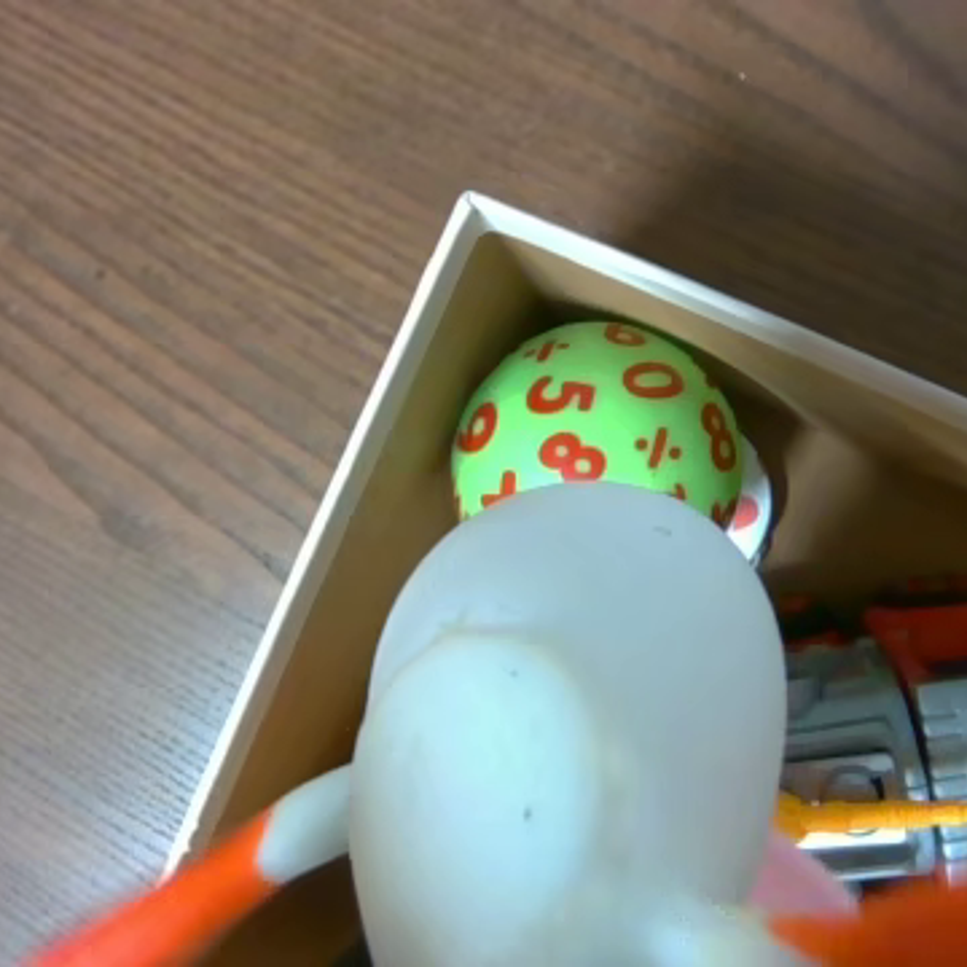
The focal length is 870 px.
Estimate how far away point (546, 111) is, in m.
0.252
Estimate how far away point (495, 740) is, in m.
0.073
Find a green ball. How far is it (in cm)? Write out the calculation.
Pixel: (597, 406)
Endpoints: (463, 418), (735, 424)
Size in the image = sqrt((735 - 463)**2 + (424 - 418)**2) = 272 px
Real size ~ 5.8 cm
Distance from the camera = focal length * real size / size in the image = 870 * 5.8 / 272 = 18.6 cm
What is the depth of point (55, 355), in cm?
27.4
